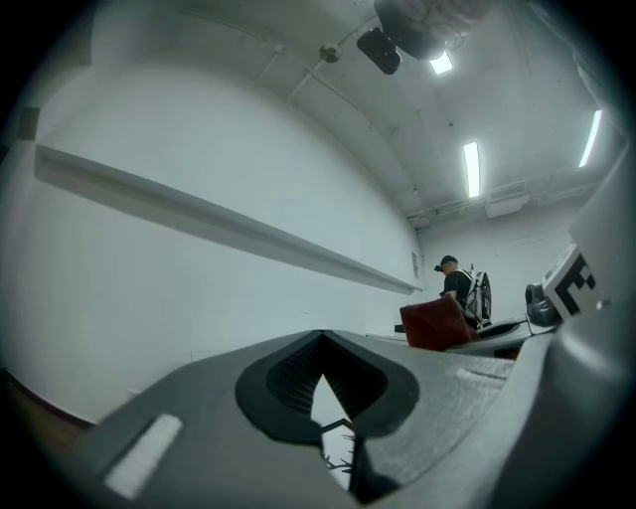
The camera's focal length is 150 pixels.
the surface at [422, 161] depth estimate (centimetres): 196.8
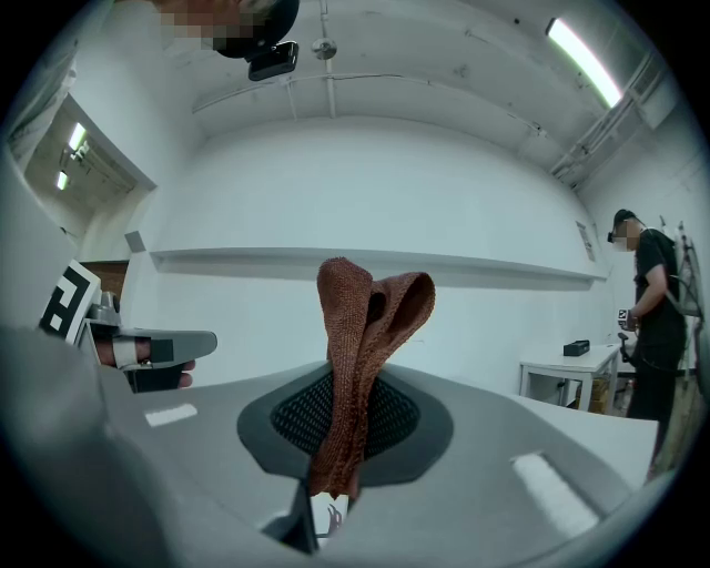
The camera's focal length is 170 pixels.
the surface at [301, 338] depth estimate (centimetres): 88.8
